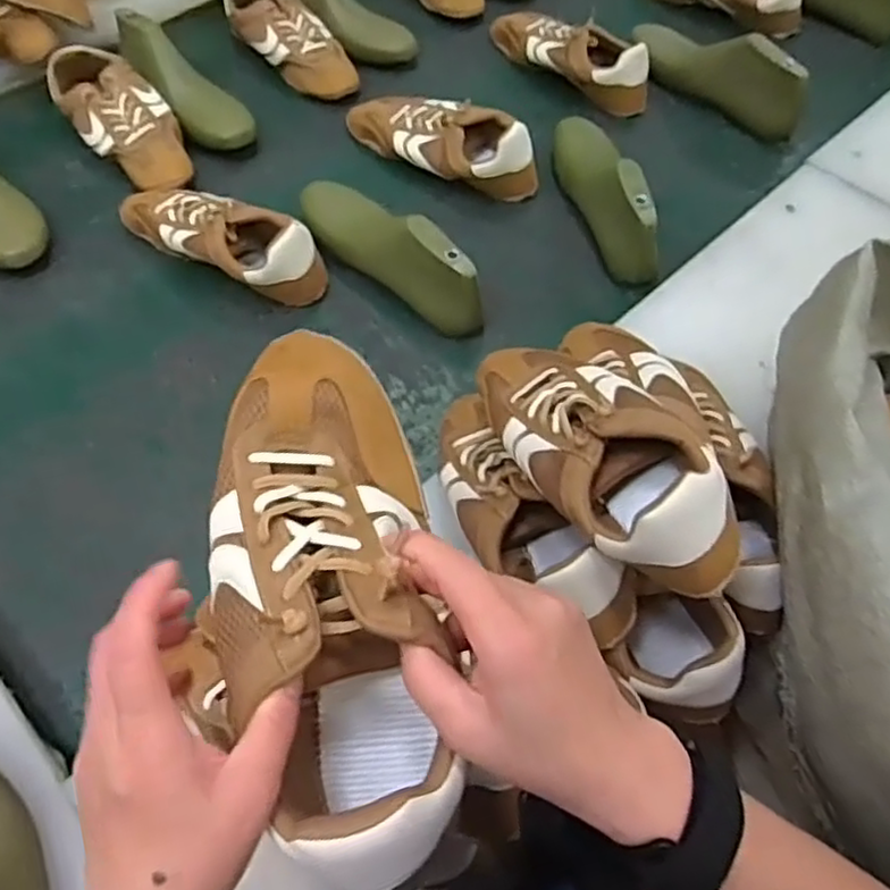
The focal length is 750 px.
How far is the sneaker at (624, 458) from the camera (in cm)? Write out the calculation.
Edge pixels: (481, 364), (739, 558)
Actual size parallel to the image plane ≈ 23.2 cm
Apparent size = sqrt((739 - 481)^2 + (558 - 364)^2) = 323 px
Depth = focal length * actual size / apparent size = 750 * 23.2 / 323 = 53.9 cm
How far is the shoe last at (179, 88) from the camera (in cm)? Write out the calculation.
Edge pixels: (115, 14), (253, 144)
Actual size parallel to the image plane ≈ 24.9 cm
Apparent size = sqrt((253 - 115)^2 + (144 - 14)^2) = 190 px
Depth = focal length * actual size / apparent size = 750 * 24.9 / 190 = 98.3 cm
